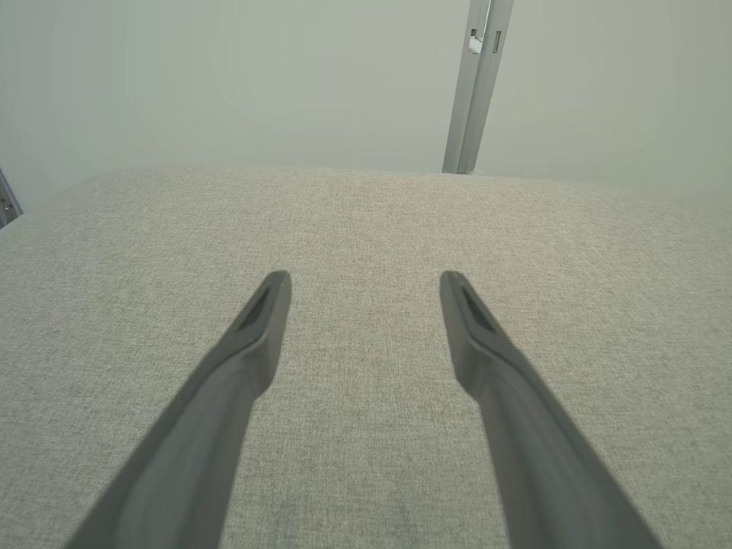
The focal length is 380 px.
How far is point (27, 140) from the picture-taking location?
0.73 meters

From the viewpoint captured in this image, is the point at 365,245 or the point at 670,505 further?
the point at 365,245

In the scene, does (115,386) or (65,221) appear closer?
(115,386)

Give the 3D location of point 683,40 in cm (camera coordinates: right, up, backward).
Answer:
(56.4, 41.4, -62.7)

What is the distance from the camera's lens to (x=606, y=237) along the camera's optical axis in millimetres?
330

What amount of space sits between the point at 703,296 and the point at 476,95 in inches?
21.82

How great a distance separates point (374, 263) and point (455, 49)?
550mm

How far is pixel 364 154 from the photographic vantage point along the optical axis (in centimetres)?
75.5

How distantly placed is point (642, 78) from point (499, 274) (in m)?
0.67

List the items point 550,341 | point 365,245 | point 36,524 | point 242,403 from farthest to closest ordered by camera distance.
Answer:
1. point 365,245
2. point 550,341
3. point 36,524
4. point 242,403

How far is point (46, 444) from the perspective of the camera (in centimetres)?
17.2

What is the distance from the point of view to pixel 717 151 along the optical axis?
748 mm

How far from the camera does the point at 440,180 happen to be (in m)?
0.43

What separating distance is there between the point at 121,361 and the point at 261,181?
25.5cm

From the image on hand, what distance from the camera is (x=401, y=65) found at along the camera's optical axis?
0.65 m

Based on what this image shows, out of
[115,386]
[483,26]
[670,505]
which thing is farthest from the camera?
[483,26]

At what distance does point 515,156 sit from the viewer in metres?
0.77

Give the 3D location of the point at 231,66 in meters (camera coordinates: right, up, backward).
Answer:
(-0.247, 0.385, -0.655)

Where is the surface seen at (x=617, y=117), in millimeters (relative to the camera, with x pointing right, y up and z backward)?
(493, 308, -713)

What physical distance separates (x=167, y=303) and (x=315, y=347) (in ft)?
0.36

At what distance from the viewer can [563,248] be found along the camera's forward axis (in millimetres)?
312

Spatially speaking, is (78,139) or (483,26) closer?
(483,26)

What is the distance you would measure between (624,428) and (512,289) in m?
0.11
